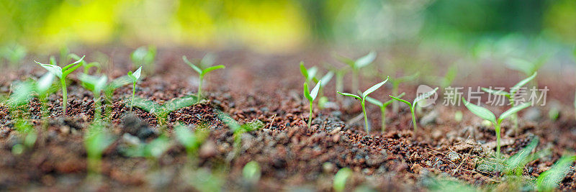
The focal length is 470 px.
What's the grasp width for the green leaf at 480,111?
Around 0.005 meters.

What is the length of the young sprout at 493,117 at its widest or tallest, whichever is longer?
Around 0.035 meters.

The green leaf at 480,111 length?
Around 0.021 meters.

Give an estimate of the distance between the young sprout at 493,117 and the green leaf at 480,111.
Around 0.008 meters.

